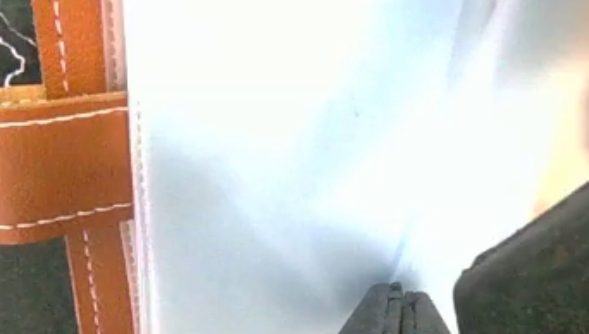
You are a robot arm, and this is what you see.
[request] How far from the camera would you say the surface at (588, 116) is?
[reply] roughly 0.123 meters
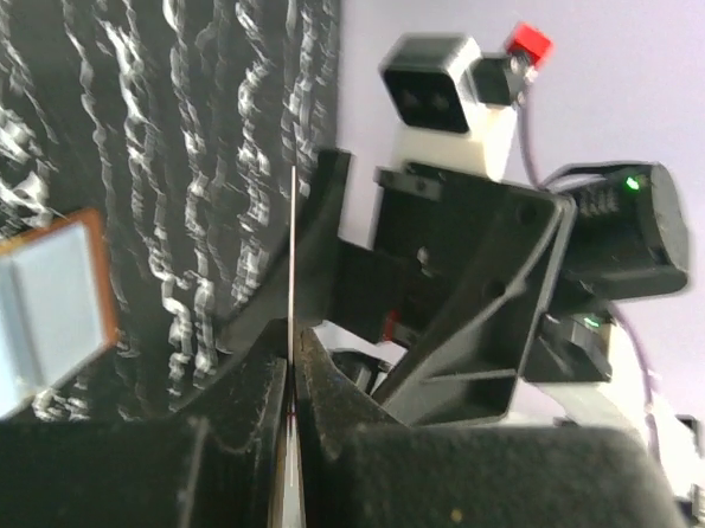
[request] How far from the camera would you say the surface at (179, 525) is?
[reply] roughly 0.030 meters
